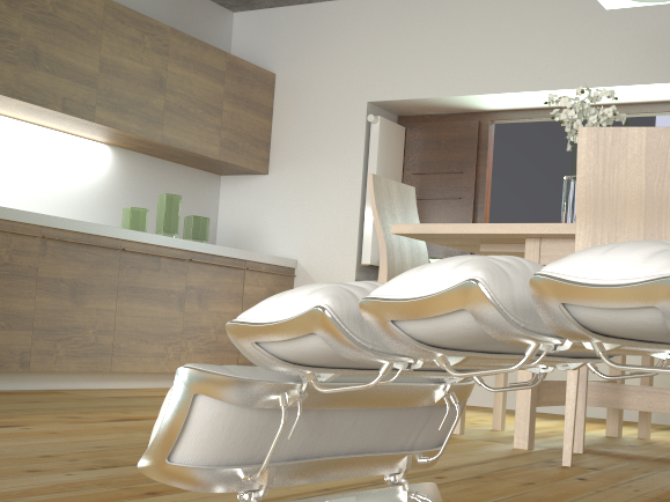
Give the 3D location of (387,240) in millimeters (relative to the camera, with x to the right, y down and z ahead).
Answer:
(213, -44, 4174)

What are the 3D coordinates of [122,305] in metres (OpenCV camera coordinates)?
(-1.06, 0.27, 5.16)

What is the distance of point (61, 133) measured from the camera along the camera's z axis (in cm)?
565

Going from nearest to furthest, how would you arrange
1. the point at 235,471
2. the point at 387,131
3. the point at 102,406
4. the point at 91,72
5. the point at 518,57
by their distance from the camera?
the point at 235,471 → the point at 102,406 → the point at 91,72 → the point at 518,57 → the point at 387,131

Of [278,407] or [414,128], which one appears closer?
[278,407]

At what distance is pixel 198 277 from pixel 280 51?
182 centimetres

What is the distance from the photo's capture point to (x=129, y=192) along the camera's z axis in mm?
6102

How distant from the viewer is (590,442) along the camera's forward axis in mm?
3863

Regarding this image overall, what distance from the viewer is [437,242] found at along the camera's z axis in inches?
153

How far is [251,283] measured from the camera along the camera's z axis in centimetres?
607

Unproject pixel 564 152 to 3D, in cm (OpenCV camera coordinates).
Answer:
(136, -59, 606)

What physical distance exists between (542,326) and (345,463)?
0.42 m

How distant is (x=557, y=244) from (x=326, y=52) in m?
3.40

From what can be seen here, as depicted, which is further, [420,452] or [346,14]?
[346,14]

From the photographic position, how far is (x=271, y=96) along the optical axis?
6656mm

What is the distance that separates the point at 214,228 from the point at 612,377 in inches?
224

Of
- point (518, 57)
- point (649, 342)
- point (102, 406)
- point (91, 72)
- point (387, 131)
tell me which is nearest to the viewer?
point (649, 342)

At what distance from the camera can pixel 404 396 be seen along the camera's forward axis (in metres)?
1.26

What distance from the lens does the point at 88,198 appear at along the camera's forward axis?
5.83 metres

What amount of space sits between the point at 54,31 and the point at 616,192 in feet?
10.3

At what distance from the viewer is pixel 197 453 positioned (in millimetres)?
1049

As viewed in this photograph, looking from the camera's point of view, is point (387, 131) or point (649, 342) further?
point (387, 131)

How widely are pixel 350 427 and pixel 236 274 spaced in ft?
15.7
